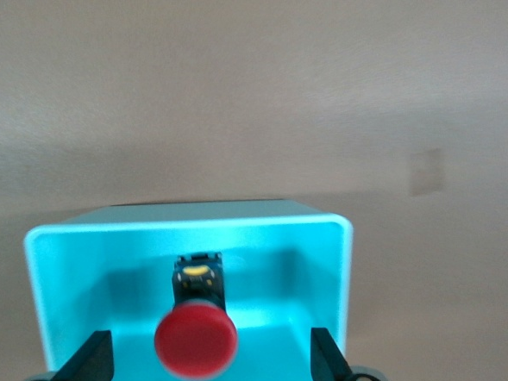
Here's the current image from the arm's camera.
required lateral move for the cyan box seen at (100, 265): left
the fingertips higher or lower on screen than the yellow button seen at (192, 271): lower
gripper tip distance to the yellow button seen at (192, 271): 1.3 inches
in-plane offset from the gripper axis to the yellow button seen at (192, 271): left by 0.5 inches, up by 1.2 inches
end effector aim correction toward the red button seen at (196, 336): left by 0.3 inches, up by 0.3 inches
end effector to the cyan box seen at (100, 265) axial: 2.0 inches
